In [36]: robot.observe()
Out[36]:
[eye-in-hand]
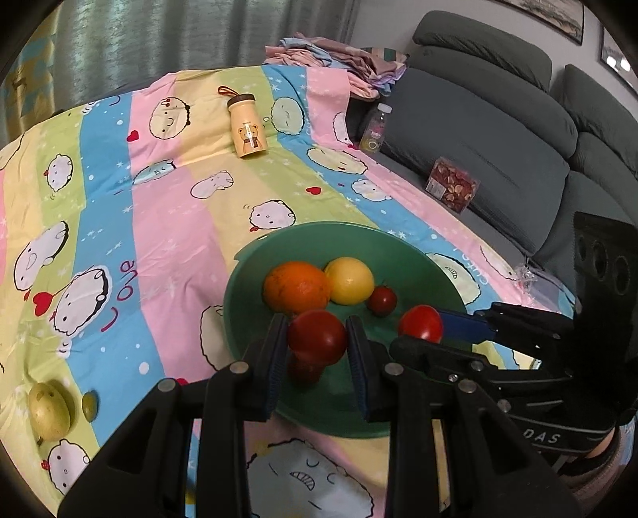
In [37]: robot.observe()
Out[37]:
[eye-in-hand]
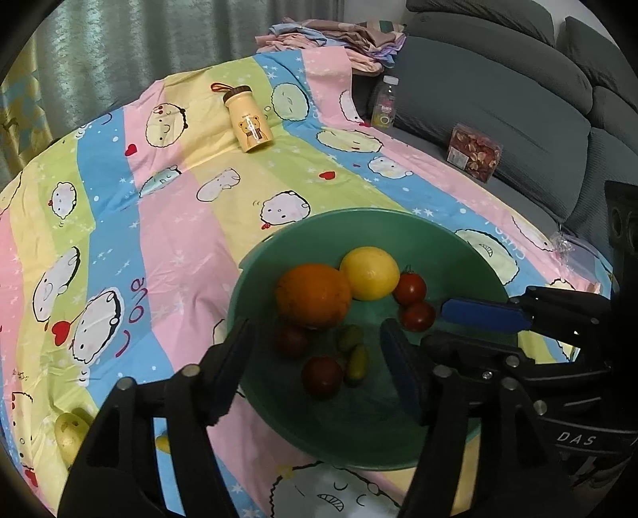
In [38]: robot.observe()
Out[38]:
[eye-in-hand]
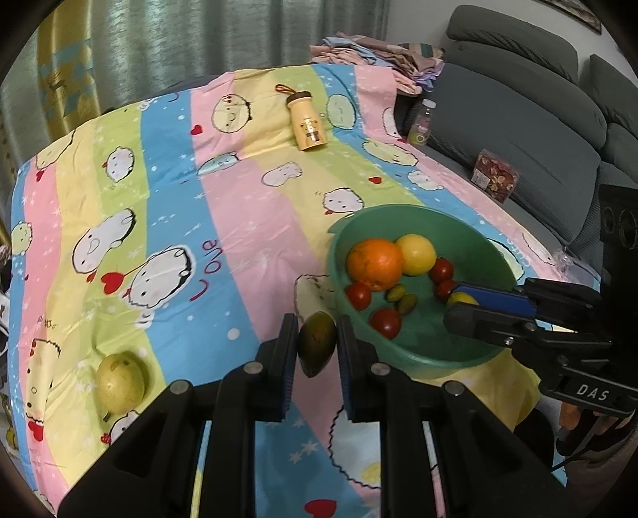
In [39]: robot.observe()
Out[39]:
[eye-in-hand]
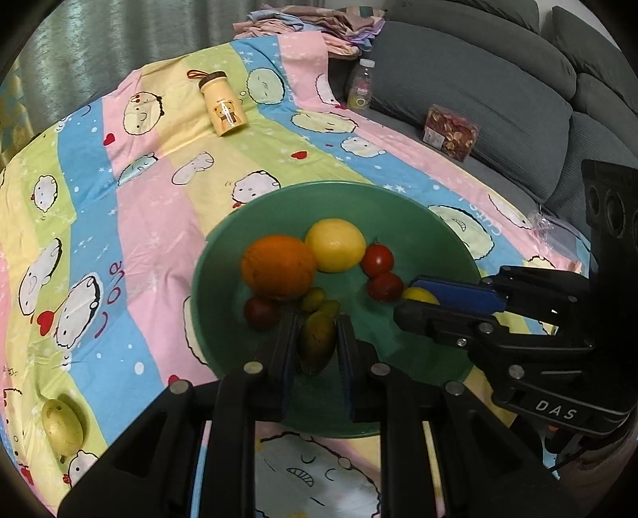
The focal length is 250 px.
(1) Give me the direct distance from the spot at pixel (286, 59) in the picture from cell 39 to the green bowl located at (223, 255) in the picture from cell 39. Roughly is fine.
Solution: About 572 mm
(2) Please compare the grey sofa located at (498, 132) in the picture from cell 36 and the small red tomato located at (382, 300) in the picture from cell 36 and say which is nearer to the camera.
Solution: The small red tomato
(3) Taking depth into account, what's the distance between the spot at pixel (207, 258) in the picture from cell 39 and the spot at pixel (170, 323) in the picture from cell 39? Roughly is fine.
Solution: About 84 mm
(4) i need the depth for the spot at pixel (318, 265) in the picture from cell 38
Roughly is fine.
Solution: About 305 mm
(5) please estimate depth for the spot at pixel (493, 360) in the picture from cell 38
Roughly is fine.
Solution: About 217 mm
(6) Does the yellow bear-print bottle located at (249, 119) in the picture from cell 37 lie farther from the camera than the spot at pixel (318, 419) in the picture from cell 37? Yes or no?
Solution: Yes
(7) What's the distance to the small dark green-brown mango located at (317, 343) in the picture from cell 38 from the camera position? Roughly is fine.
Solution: About 104 mm
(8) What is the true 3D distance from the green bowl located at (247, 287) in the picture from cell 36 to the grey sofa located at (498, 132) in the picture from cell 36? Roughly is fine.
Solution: About 741 mm
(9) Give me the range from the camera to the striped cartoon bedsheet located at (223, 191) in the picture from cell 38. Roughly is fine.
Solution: About 394 mm
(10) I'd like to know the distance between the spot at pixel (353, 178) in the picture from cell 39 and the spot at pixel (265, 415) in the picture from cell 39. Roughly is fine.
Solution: About 340 mm
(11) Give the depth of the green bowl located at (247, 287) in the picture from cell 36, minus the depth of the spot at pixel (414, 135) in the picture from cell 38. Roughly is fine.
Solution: -447 mm
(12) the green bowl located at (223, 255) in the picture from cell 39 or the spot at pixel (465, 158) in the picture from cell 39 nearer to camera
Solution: The green bowl located at (223, 255) in the picture from cell 39
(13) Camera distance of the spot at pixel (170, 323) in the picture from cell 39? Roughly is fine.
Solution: About 187 mm
